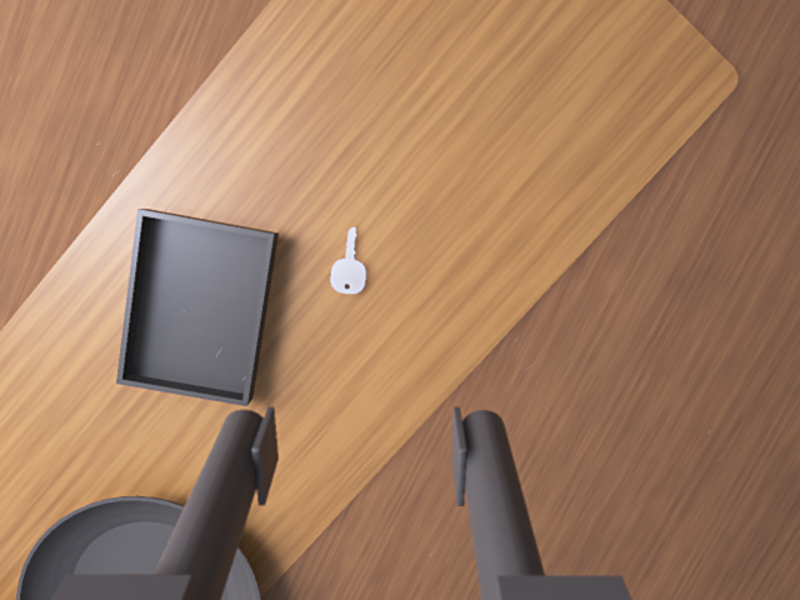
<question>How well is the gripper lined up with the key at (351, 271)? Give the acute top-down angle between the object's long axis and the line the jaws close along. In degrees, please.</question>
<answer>83°.</answer>
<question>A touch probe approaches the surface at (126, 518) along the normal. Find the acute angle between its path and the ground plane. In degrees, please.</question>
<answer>67°.</answer>
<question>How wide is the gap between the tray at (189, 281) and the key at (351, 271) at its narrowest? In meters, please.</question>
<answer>0.039 metres.</answer>
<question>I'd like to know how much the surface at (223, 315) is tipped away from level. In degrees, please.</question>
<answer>0°.</answer>
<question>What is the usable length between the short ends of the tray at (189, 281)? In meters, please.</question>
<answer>0.110 metres.</answer>
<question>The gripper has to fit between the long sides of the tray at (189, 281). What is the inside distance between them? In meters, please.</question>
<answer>0.081 metres.</answer>
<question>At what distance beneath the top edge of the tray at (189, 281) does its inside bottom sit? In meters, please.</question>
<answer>0.014 metres.</answer>
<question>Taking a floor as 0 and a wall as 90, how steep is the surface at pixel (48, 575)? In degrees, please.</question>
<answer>31°.</answer>
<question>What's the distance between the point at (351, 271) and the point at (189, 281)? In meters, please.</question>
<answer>0.110 metres.</answer>
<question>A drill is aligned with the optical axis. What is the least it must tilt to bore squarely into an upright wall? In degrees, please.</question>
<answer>82°.</answer>
